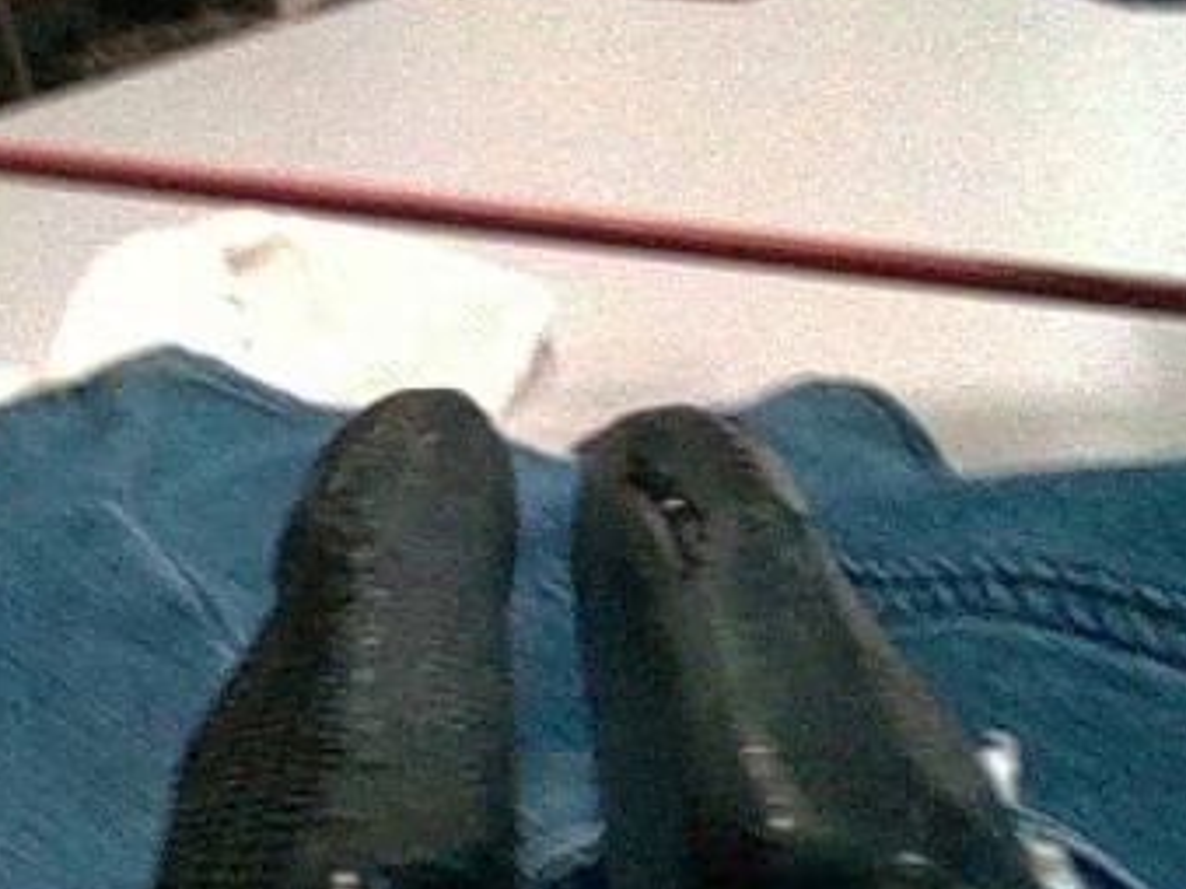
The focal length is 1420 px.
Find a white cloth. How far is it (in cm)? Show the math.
Location: (344, 316)
Edges: (74, 288), (548, 330)
Span in the image = √((548 - 74)² + (330 - 288)²) = 476 px
Actual span ≈ 13.3 cm
Depth = focal length × actual span / span in the image = 1420 × 13.3 / 476 = 39.7 cm
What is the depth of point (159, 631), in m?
0.181
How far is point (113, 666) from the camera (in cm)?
17.7
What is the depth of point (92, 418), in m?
0.326
